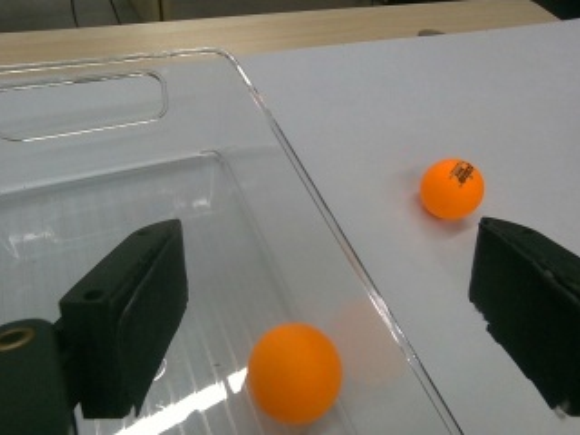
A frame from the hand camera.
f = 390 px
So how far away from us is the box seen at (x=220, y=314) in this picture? It's roughly 205 mm from the lens.
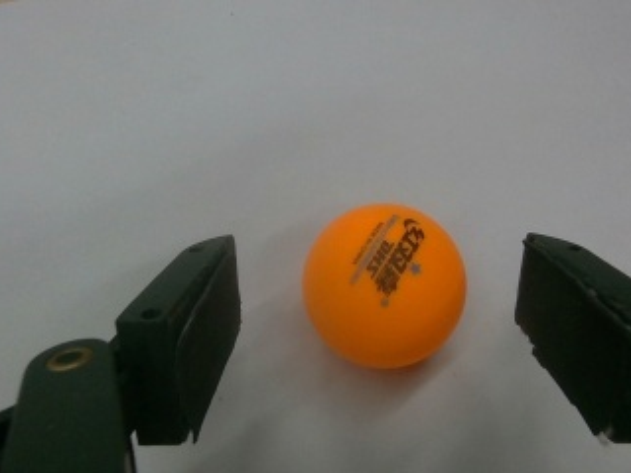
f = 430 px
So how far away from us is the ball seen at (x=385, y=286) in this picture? It's roughly 88 mm from the lens.
